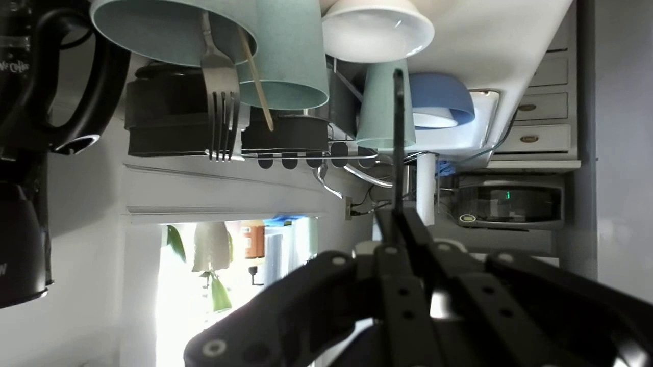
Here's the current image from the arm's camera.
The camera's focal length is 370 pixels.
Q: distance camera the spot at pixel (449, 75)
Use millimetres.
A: 582 millimetres from the camera.
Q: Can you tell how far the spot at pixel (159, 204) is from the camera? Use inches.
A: Close to 26.7 inches.
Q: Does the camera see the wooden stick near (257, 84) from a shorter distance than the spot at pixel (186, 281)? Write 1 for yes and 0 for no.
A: 1
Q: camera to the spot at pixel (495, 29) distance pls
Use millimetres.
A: 439 millimetres or so.
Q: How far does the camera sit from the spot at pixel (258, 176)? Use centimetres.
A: Its depth is about 97.5 centimetres.
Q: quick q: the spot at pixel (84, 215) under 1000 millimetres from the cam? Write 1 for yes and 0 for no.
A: 1
